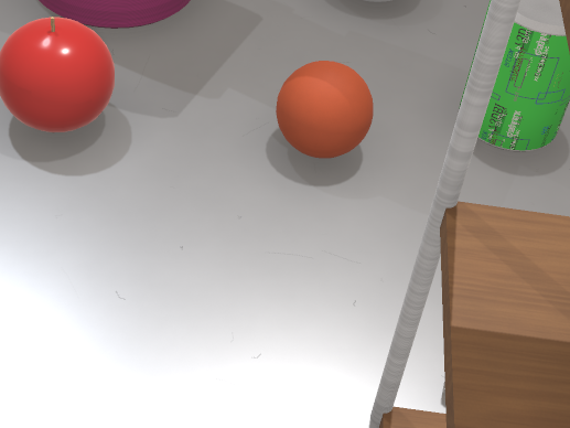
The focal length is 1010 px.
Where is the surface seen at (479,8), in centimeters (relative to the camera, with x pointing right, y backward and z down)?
(16.6, -86.5, -17.6)

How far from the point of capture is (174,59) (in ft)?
2.53

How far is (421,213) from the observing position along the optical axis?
2.232ft

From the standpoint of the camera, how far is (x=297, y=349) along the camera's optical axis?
23.23 inches

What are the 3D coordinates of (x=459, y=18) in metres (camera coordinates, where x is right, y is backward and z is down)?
(0.147, -0.851, -0.165)

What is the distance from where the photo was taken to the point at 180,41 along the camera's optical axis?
787 mm

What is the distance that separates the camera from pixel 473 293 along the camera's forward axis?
406 mm

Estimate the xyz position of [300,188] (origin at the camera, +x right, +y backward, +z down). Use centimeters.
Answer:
(1.0, -68.5, -1.8)

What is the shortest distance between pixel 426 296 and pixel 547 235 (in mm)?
73

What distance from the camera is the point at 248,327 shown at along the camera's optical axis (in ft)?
1.96

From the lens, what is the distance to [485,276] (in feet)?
1.35

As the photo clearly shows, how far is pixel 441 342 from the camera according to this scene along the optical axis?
0.60m

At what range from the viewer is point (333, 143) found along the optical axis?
673 millimetres

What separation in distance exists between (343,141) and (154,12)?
0.696 feet
